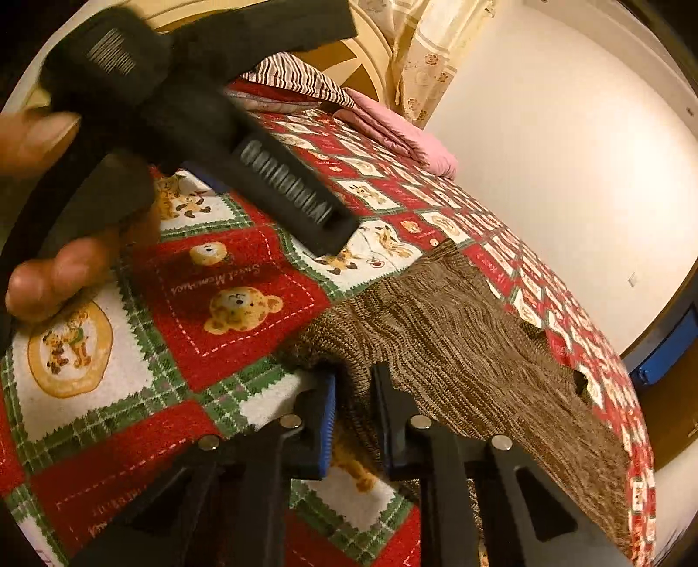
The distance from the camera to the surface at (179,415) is 7.5 centimeters.
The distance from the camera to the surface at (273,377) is 10.7 centimeters.
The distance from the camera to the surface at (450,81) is 124.8 centimeters.
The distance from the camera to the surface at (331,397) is 9.4 centimeters.
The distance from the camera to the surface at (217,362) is 9.9 centimeters.
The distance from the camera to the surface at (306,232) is 8.2 centimeters.
